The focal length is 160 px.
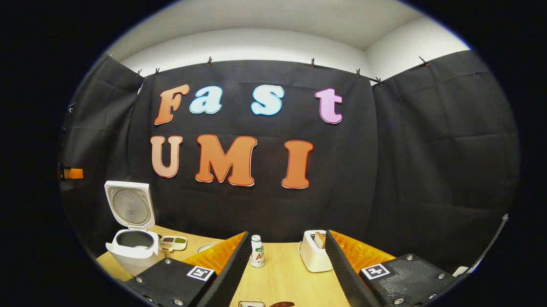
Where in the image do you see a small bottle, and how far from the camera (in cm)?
[257, 251], 47.7 cm

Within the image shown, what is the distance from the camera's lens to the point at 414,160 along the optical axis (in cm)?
57.8

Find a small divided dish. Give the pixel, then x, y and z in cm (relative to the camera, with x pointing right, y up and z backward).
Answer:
(173, 241), at (-55.7, -50.9, -57.0)

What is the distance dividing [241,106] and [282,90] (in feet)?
0.86

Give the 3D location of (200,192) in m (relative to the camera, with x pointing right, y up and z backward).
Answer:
(-0.429, -0.247, -0.802)

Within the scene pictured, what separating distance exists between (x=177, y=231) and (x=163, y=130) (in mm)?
763

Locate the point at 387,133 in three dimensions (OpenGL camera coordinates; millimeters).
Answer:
(738, 164, -810)

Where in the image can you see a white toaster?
(314, 251)

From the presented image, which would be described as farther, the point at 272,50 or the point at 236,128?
the point at 272,50

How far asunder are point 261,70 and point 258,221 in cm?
104.4

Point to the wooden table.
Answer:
(285, 283)

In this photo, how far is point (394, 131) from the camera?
752 millimetres

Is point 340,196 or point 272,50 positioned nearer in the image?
point 340,196

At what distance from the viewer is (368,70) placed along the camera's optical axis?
3.490 feet

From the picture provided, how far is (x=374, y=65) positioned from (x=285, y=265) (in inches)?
75.45

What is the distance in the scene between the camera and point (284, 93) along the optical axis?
2.822 ft

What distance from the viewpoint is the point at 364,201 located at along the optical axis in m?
0.82

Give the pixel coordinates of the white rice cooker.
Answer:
(131, 247)

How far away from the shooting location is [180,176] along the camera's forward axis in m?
0.81

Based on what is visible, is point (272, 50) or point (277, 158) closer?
point (277, 158)

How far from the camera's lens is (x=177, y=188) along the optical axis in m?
0.80

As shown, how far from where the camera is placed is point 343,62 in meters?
1.04
